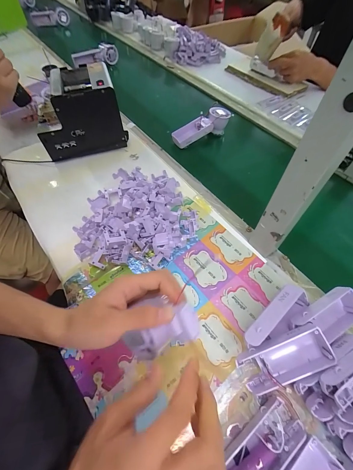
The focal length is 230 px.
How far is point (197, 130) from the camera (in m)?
0.591
